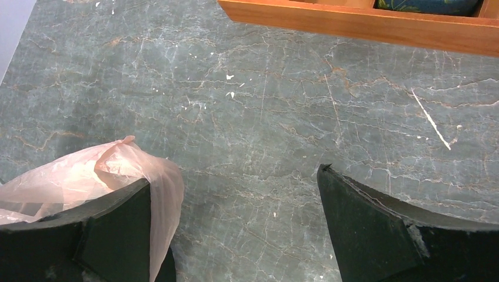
required lateral move for the orange tray at (x=353, y=26) - right
end effector advance needed to reach the orange tray at (x=353, y=26) - 17.9 cm
